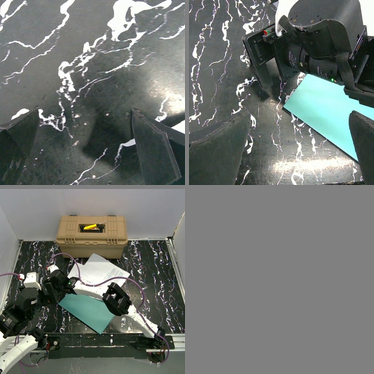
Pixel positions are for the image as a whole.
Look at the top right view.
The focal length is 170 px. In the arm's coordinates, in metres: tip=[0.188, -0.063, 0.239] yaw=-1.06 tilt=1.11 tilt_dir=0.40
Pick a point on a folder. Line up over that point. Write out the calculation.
Folder: at (334, 111)
Spot straight below the gripper: (277, 124)
Gap right in the picture ≈ 0.133 m
Gap up in the picture ≈ 0.031 m
Picture right, in the arm's axes = (cos(yaw), sin(yaw)) = (cos(-1.06), sin(-1.06)) = (0.489, -0.872)
Picture up, in the arm's axes = (-sin(yaw), cos(yaw)) = (0.872, 0.489)
Move = gap right × picture right + gap up × picture up = 0.133 × (0.489, -0.872) + 0.031 × (0.872, 0.489) = (0.092, -0.101) m
Target = tip + move = (0.188, -0.063) + (0.092, -0.101) = (0.280, -0.164) m
Length of the move = √(0.092² + (-0.101)²) = 0.137 m
Lined up to begin with (within 0.02 m)? 0.137 ≥ 0.02, so no
